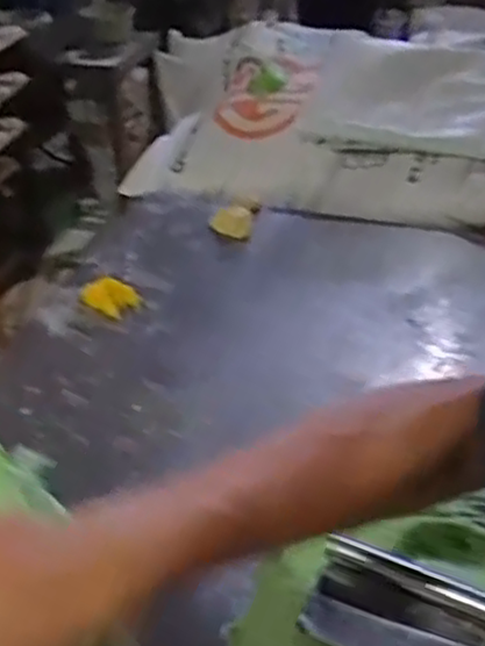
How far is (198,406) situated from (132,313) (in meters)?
0.226

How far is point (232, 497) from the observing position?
1.079 ft

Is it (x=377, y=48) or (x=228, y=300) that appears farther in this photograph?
(x=377, y=48)

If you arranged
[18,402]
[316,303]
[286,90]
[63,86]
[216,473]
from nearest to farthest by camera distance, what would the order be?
[216,473] < [18,402] < [316,303] < [286,90] < [63,86]

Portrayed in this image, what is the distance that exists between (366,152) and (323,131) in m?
0.112

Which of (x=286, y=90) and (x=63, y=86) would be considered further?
(x=63, y=86)

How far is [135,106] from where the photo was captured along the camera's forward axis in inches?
109.36

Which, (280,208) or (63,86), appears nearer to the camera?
(280,208)

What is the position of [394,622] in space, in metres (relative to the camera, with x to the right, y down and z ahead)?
(0.131, 0.257, 0.654)

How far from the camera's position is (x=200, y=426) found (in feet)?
3.380

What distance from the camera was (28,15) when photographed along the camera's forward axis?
225.8 cm

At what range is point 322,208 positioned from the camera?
4.923 feet

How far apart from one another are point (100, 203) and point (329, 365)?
1964mm

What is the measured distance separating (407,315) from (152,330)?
40.5cm

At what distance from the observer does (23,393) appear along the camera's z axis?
1050 mm

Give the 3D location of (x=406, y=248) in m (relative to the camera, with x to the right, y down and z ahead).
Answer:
(0.287, -0.132, 1.320)

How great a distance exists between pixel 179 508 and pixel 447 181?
1260 mm

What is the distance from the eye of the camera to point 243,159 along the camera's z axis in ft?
4.862

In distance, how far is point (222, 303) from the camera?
120.8cm

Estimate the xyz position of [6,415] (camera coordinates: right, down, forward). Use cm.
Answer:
(-31.7, 12.4, 101.1)

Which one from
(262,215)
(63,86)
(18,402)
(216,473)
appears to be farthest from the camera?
(63,86)

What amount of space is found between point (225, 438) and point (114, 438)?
147 mm

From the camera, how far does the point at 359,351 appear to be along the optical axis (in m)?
1.125
